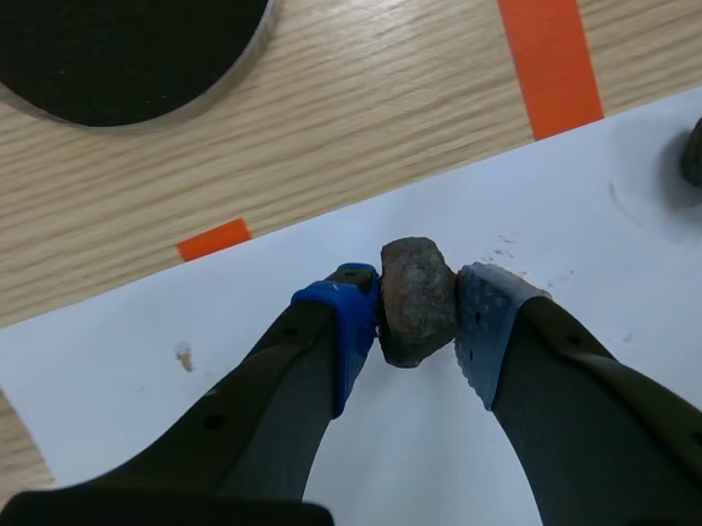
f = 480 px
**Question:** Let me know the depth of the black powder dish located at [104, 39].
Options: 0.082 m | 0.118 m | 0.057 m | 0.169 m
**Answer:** 0.118 m

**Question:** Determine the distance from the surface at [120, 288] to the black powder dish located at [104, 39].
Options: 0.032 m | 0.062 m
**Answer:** 0.062 m

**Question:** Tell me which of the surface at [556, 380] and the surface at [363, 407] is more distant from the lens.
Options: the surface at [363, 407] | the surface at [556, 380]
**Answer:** the surface at [363, 407]

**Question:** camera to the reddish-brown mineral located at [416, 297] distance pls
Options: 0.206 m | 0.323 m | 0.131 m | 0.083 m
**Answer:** 0.131 m

